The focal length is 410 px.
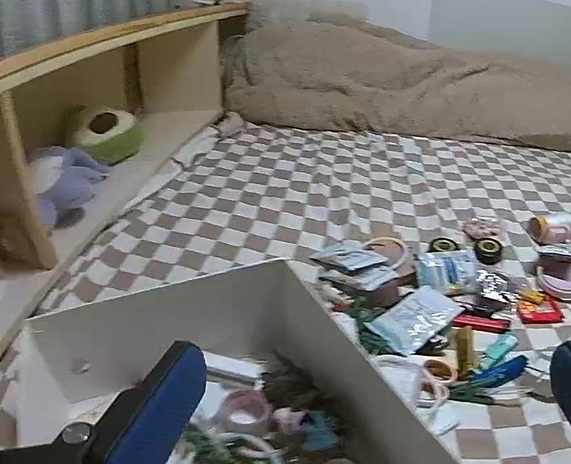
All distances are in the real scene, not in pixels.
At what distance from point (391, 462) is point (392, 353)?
0.158m

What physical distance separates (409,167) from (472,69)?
1.384 ft

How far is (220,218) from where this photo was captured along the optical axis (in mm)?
680

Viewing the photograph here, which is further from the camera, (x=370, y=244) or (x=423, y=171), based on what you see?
(x=423, y=171)

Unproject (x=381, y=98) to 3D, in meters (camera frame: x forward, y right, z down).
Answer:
(0.993, 0.236, -0.342)

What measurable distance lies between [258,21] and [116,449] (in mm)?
1261

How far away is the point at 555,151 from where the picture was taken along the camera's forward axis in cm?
91.2

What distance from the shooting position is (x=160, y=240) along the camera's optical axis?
0.622 meters

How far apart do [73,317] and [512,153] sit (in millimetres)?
990

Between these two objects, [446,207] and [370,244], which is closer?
[370,244]

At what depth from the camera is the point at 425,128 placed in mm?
984

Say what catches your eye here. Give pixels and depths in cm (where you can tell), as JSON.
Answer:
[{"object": "wooden shelf", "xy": [10, 89]}, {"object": "white open box", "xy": [312, 317], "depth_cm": 36.2}, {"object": "beige duvet", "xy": [500, 103], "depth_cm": 94.4}]

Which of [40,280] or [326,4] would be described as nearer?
[40,280]

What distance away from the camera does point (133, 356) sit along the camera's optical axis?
37.6cm

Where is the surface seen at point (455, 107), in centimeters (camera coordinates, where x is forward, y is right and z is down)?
(96.5, 42.8, -32.4)

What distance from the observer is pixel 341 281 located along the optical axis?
0.540m

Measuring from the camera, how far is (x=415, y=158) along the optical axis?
884 mm

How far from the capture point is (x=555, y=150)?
915 mm
